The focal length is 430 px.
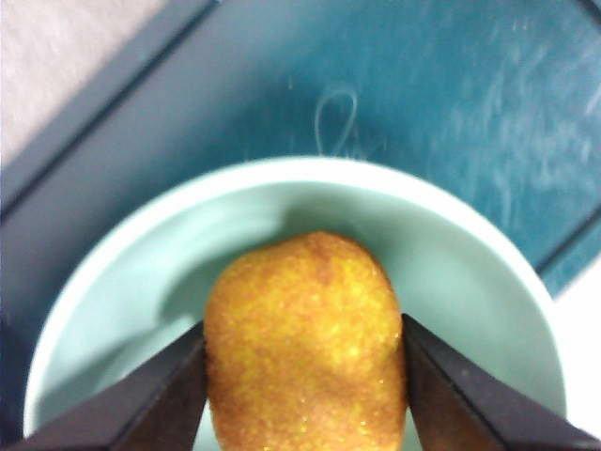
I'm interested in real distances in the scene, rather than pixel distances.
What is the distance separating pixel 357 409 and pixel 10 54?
0.161 meters

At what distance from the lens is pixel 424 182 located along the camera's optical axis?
150 mm

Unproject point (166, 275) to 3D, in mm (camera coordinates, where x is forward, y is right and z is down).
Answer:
(120, -40, 14)

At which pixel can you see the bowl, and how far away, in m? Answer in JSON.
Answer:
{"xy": [470, 272], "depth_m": 0.107}

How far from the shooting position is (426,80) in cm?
14.8

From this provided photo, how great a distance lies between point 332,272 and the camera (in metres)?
0.107

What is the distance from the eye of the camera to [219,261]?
5.07 inches

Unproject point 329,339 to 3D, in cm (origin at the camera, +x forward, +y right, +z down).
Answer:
(10.0, 0.5, 2.7)

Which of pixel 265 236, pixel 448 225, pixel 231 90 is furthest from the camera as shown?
pixel 231 90

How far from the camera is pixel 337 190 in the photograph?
0.330ft

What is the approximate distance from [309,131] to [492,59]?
6.8 centimetres

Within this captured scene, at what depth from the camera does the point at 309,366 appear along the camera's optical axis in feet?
0.327

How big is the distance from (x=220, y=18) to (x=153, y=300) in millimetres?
96

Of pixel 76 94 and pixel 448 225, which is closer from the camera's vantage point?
pixel 448 225

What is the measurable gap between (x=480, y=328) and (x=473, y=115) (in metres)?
0.077

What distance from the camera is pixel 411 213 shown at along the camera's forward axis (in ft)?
0.333

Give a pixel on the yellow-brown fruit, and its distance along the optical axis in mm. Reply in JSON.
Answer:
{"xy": [305, 343], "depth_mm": 100}

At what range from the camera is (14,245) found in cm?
15.0

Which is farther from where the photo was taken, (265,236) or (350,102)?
(350,102)
